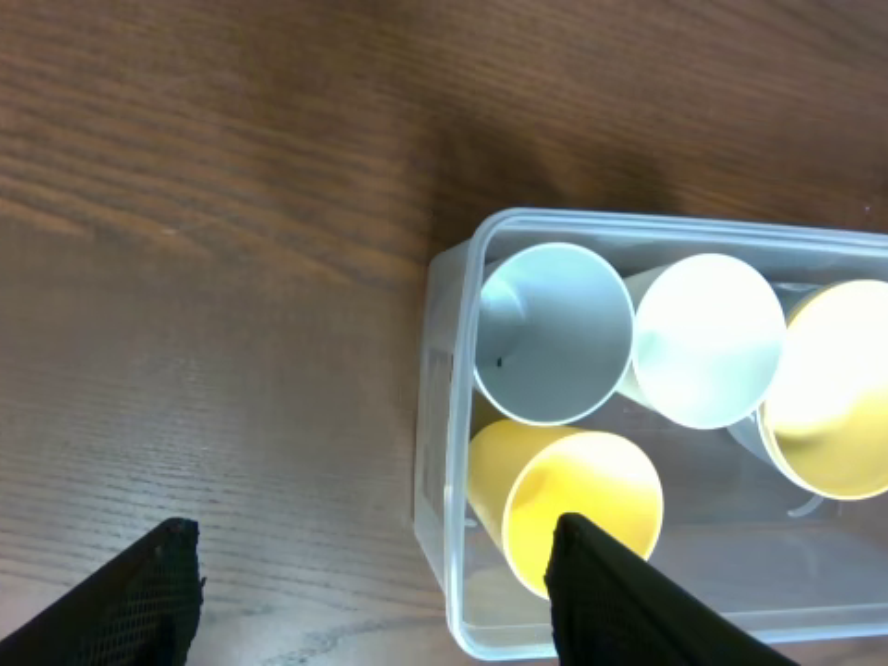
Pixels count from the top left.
<question>How much approach distance remains between the fingertips and the container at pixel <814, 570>? Answer in metres. Leave out the unit.</question>
<answer>0.192</answer>
<question>Which is nearer the gripper: the white cup at pixel <709, 339>, or the yellow cup at pixel <851, 409>?</question>
<answer>white cup</answer>
<question>Sideways, where's the container compared to the fingertips? Answer in metres.</question>
<answer>right: 0.276</answer>
